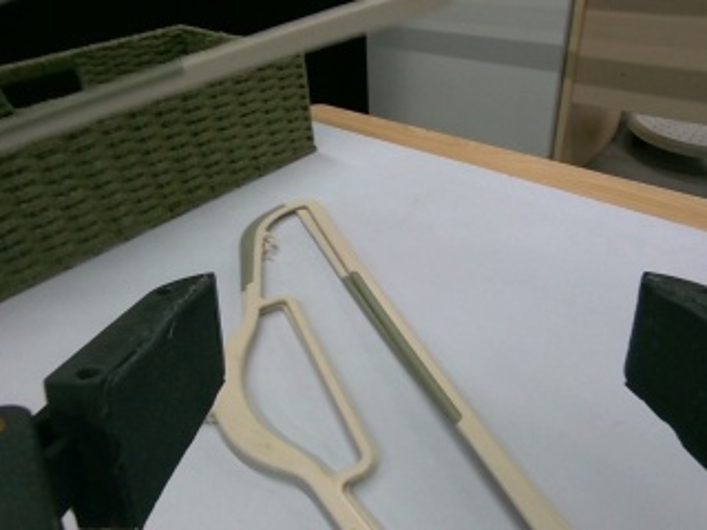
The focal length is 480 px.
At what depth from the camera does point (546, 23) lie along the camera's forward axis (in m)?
1.322

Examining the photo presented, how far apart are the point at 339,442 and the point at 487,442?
79 millimetres

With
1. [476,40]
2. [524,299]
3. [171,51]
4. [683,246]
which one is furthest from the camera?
[476,40]

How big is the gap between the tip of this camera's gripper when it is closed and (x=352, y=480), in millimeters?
166

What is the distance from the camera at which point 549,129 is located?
4.834 ft

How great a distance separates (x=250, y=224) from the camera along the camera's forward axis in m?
0.451

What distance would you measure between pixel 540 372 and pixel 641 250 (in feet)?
0.515

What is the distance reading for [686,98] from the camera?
3.952 feet

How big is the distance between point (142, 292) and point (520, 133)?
1.431 m

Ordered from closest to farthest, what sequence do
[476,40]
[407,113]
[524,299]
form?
[524,299] → [476,40] → [407,113]

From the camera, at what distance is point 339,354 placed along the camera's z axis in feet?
1.029

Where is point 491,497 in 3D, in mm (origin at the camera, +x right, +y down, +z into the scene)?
(67, 113, 227)

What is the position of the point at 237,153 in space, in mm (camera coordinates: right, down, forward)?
(-118, -115, 502)

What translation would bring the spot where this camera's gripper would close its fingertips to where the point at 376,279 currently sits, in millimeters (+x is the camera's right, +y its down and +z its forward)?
(3, 5, 261)

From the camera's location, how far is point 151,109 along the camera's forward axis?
42.7 centimetres

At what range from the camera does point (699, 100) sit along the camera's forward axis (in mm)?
1185

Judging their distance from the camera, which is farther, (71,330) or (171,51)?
(171,51)

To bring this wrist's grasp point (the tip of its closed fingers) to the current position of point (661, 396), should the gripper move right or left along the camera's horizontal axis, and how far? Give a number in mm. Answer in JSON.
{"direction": "right", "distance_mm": 41}

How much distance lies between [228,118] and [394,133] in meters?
0.233

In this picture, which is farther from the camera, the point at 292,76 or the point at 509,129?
the point at 509,129

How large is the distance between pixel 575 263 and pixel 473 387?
0.146m

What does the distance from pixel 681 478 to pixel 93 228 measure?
45.8 cm

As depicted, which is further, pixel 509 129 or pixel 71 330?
pixel 509 129

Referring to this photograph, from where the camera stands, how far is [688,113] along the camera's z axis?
121.9cm

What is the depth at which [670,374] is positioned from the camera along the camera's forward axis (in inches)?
3.22

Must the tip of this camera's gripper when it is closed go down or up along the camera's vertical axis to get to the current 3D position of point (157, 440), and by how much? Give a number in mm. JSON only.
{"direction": "down", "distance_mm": 20}

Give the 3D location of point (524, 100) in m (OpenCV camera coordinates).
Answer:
(0.541, -0.518, 1.479)
